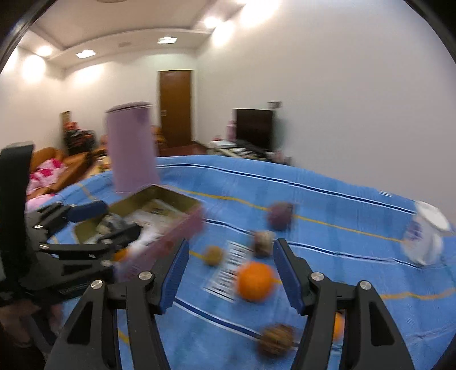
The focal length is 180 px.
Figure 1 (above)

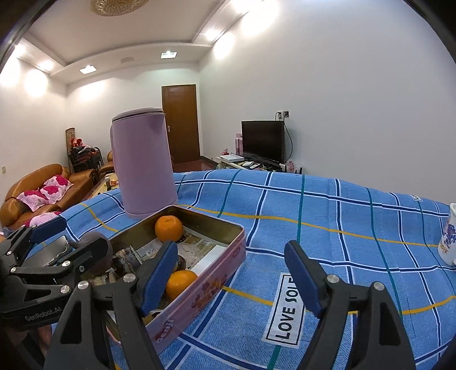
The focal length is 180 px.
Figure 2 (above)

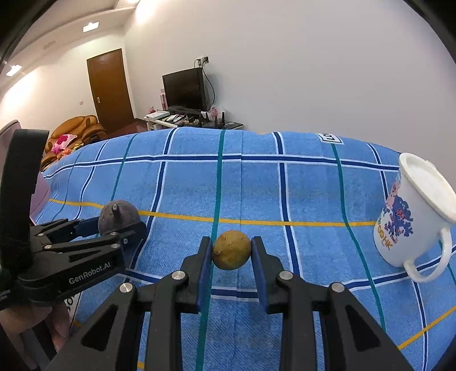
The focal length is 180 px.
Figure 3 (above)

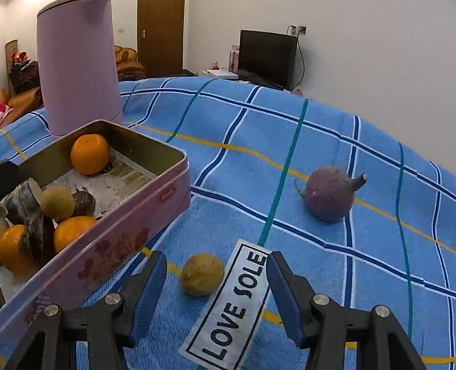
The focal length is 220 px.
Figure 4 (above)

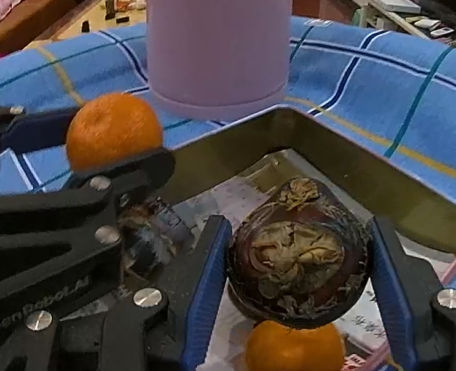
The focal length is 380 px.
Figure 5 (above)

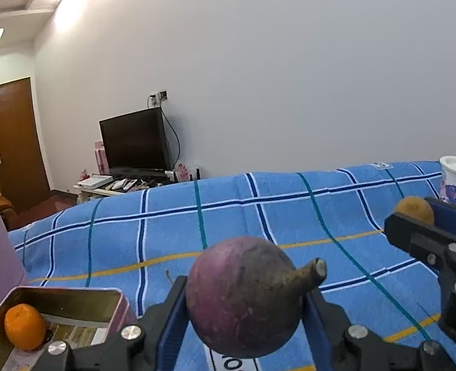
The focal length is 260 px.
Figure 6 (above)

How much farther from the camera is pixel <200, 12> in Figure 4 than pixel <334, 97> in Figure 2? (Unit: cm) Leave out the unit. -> 163.2
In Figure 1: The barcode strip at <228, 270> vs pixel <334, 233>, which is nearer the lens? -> barcode strip at <228, 270>
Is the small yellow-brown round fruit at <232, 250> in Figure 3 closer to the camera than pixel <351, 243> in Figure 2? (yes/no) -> yes
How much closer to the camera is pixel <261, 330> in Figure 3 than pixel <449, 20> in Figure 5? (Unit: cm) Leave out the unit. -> 144.6
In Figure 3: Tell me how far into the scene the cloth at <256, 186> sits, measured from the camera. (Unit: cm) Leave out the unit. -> 20.0
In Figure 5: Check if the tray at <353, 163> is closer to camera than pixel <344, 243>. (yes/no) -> no
